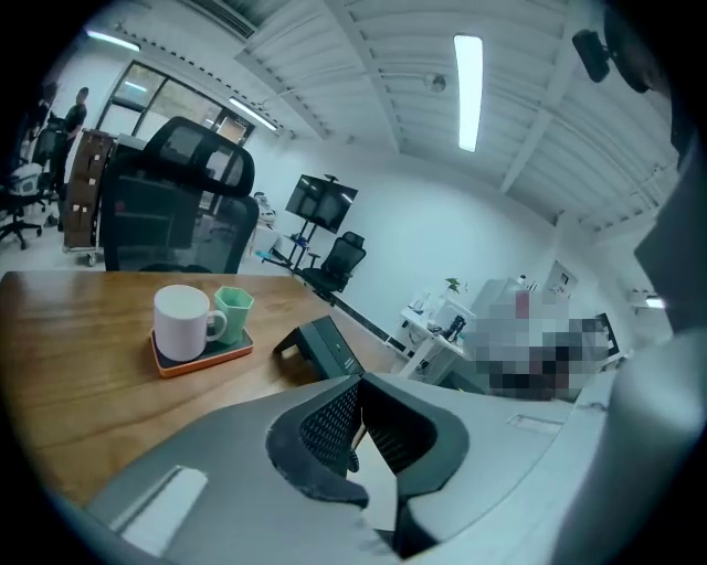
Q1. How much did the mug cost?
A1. I can't tell the mug's price from a photo.

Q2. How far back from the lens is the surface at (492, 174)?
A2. ~5.3 feet

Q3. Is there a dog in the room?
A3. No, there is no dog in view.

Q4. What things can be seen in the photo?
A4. mug, green cup, tray, table, office chairs, screen on a stand, ceiling lights

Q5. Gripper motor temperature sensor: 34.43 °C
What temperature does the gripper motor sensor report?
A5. 34.43 °C

